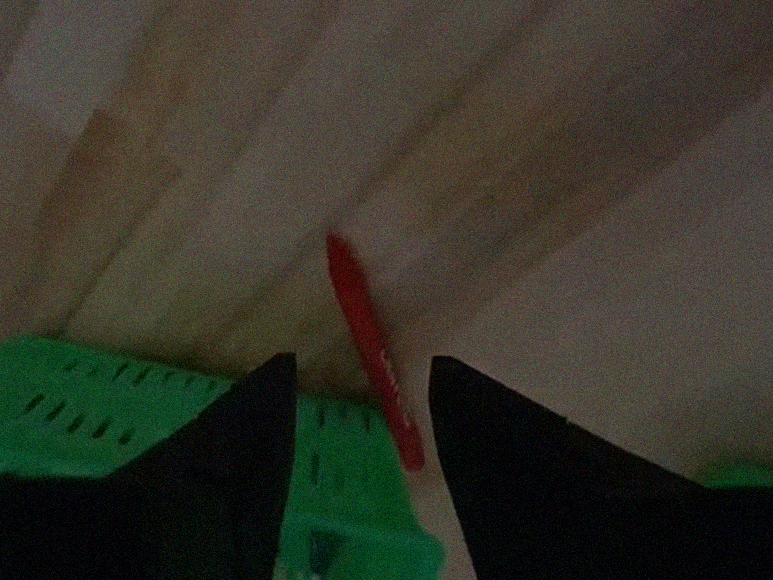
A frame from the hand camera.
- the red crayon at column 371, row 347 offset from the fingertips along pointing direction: 4.5 cm
